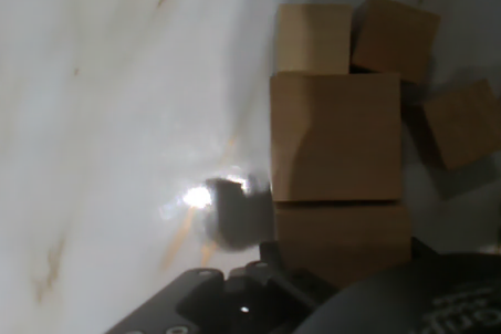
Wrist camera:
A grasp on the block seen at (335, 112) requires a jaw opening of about 4.9 centimetres.
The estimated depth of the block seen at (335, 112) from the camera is 19.0 centimetres.
